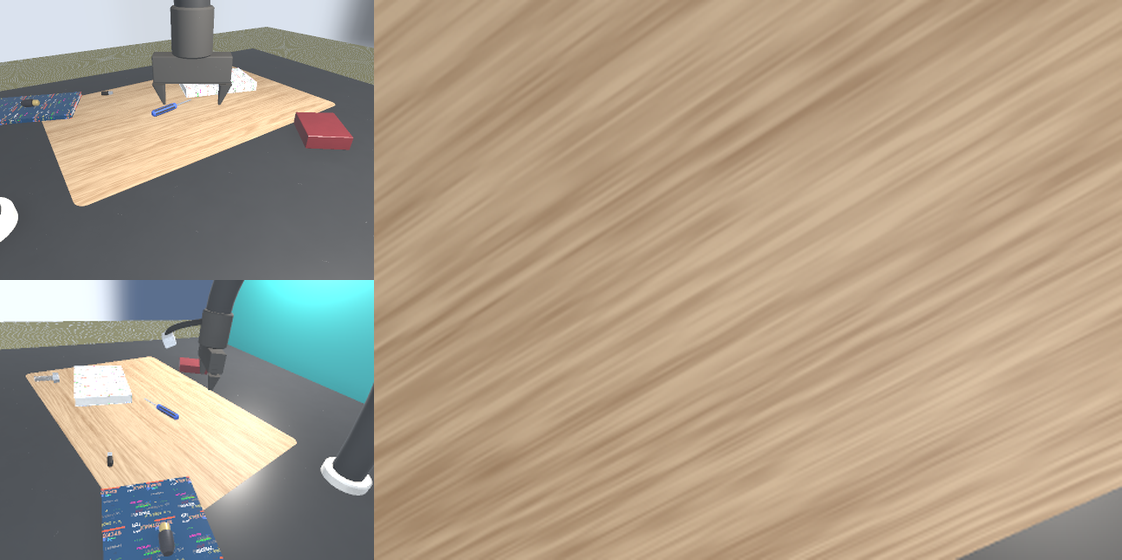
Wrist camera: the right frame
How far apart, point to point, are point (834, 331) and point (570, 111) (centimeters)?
7.5 centimeters

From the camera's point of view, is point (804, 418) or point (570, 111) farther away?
point (804, 418)

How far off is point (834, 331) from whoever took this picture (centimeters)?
18.7 centimeters

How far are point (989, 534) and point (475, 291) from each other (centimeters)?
14.0 centimeters

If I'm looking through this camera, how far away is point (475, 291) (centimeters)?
17.3 centimeters

